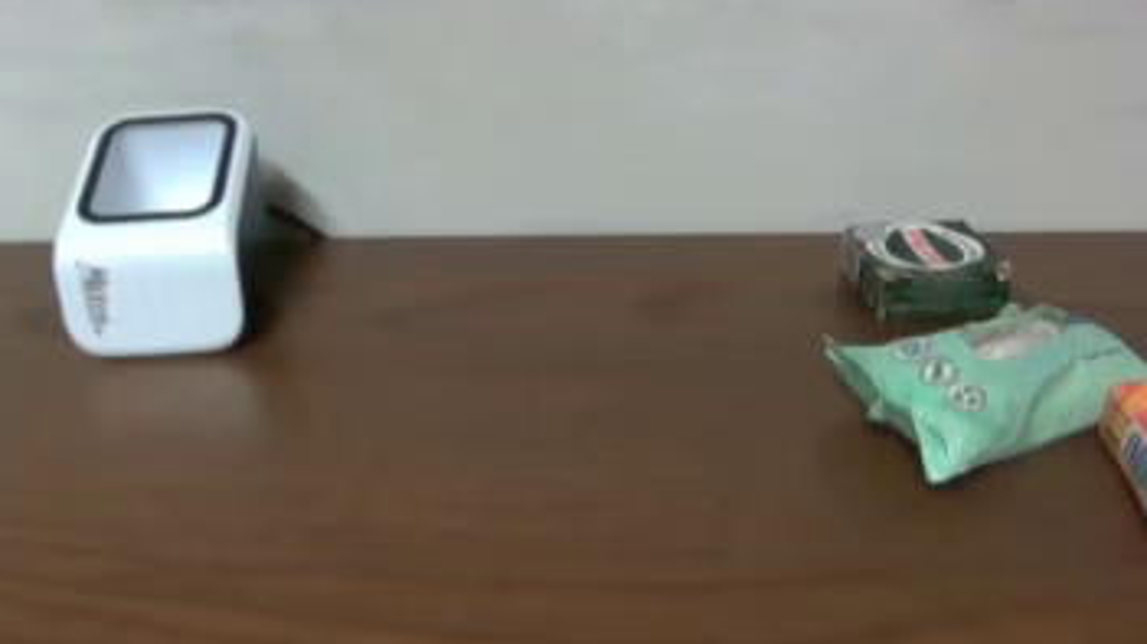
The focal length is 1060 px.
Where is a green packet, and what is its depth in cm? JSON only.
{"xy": [998, 384], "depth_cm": 39.5}
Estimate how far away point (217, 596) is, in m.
0.370
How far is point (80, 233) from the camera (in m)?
0.504
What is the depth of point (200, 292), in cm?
50.3
